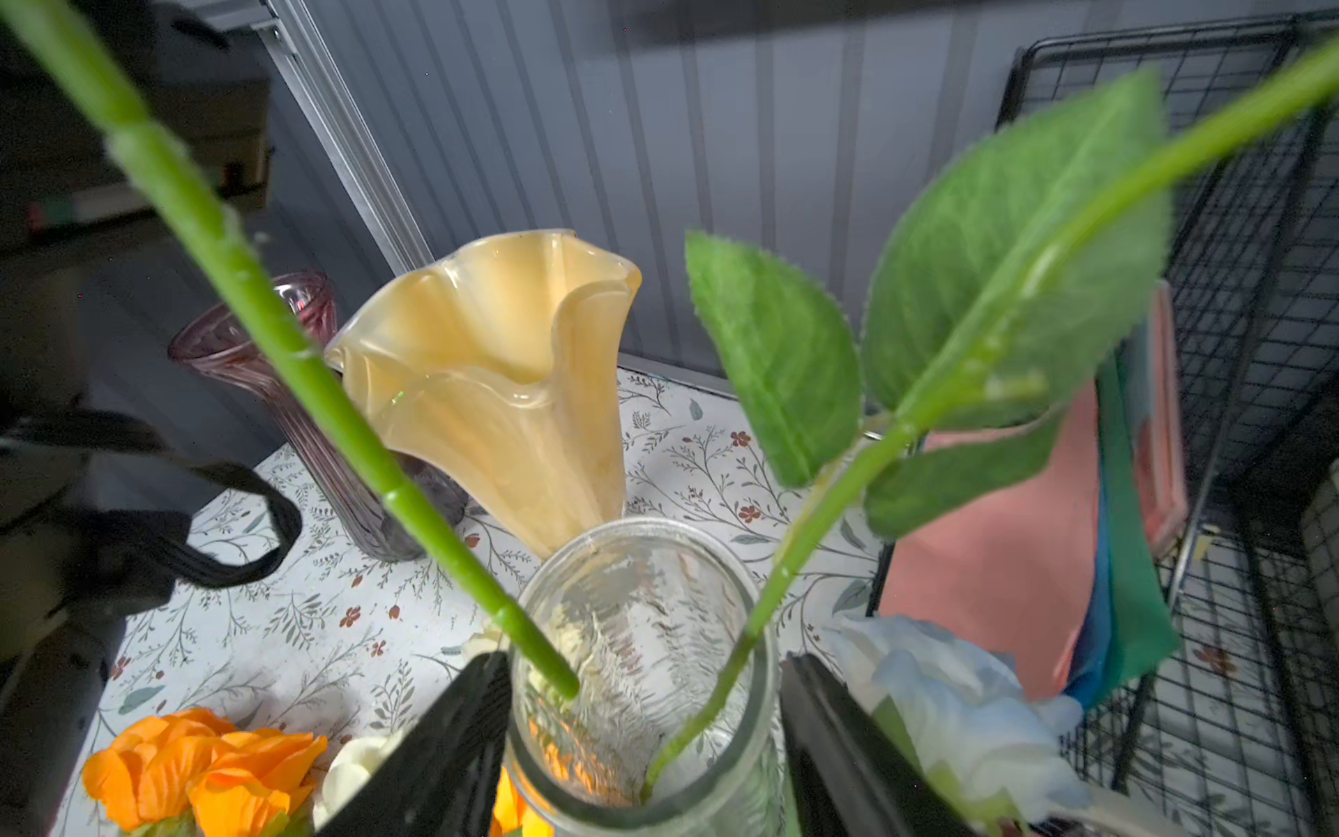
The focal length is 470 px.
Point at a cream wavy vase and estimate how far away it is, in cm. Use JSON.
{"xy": [476, 353], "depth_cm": 27.2}
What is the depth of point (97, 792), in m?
0.28
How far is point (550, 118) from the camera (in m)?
0.42
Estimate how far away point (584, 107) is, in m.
0.40
